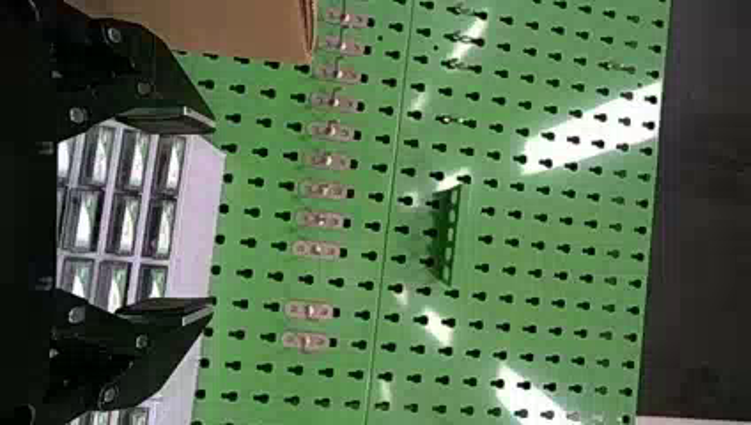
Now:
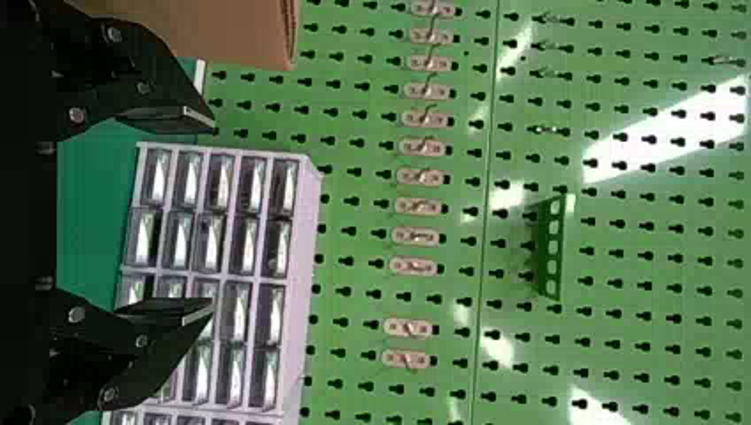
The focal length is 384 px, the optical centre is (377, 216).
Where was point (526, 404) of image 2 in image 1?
[421, 383]
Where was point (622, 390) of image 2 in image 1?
[509, 368]
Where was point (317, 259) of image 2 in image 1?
[218, 240]
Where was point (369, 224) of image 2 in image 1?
[273, 206]
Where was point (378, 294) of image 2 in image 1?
[279, 277]
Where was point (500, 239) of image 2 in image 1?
[403, 226]
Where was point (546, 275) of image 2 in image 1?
[443, 261]
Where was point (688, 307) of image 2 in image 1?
[571, 293]
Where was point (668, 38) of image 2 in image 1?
[570, 40]
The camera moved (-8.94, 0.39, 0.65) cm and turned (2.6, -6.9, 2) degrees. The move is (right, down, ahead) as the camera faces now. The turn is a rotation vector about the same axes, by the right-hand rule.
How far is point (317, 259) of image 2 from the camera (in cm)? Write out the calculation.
In image 1: (218, 240)
Lens distortion: small
Without the rotation = (218, 240) rotated by (-2.6, 6.9, -2) degrees = (270, 261)
Disparity in x = 270 − 317 = -47 px
Pixels from centre = 270 − 377 = -107 px
Depth = (focal length × move right − pixels from centre × move ahead) / disparity = (384 × (-8.94) − (-107) × 0.65) / (-47) = (-3432.96 − (-69.55)) / (-47) = -3363.41 / (-47) = 71.6 cm
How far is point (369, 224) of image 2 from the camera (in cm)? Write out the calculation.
In image 1: (273, 206)
Lens distortion: small
Without the rotation = (273, 206) rotated by (-2.6, 6.9, -2) degrees = (321, 226)
Disparity in x = 321 − 369 = -48 px
Pixels from centre = 321 − 377 = -56 px
Depth = (focal length × move right − pixels from centre × move ahead) / disparity = (384 × (-8.94) − (-56) × 0.65) / (-48) = (-3432.96 − (-36.4)) / (-48) = -3396.56 / (-48) = 70.8 cm
